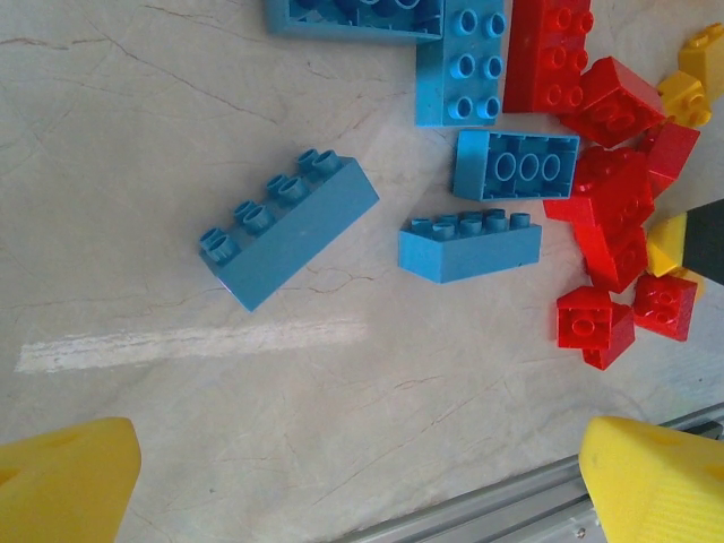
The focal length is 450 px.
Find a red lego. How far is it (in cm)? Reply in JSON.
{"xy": [549, 28], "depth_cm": 19.9}
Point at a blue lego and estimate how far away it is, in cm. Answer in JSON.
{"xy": [277, 234], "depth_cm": 15.0}
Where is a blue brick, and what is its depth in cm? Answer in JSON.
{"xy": [501, 164], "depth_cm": 21.2}
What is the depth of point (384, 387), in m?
0.24
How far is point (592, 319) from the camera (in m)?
0.28
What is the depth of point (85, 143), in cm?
14.3
